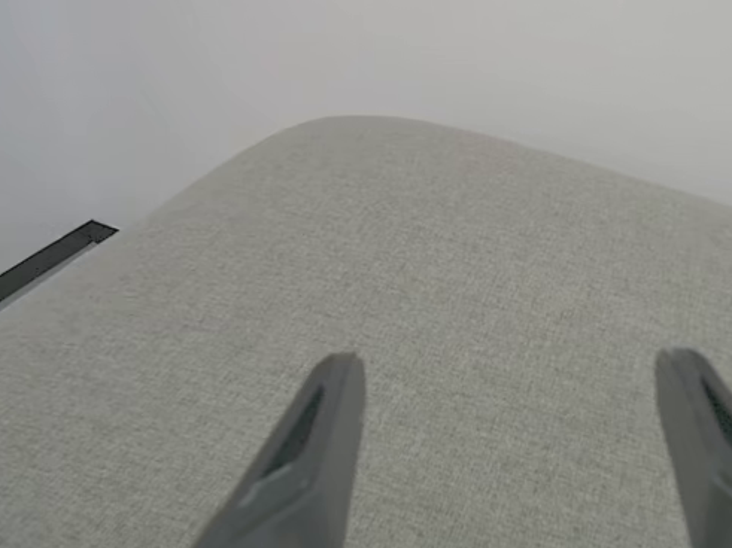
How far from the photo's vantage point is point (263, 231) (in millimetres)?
353

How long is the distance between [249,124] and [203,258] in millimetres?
379

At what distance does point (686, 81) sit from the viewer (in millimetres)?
499

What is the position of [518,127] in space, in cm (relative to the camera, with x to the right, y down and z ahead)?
(12.1, -11.9, 57.5)

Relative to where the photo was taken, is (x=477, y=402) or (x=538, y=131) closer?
(x=477, y=402)

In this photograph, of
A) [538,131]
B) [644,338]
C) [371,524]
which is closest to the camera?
[371,524]

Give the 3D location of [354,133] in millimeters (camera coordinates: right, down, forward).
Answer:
(-6, -86, 455)

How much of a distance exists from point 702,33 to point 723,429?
1.571 feet

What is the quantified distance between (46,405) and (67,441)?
0.066 feet

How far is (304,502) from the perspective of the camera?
0.079m

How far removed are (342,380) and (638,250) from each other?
276 millimetres

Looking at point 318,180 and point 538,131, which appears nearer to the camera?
point 318,180

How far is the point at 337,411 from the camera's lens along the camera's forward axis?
0.090 meters

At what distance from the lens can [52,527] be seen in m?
0.223

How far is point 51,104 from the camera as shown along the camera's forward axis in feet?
2.470

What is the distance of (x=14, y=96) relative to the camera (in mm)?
716

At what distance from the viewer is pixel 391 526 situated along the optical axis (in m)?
0.219

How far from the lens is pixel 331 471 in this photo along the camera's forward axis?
85mm

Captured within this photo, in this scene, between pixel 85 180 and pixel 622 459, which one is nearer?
pixel 622 459

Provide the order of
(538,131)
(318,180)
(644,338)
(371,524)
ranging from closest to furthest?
(371,524) < (644,338) < (318,180) < (538,131)

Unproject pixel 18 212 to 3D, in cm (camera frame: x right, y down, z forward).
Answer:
(-33.0, -6.0, 77.4)

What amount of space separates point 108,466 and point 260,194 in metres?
0.179
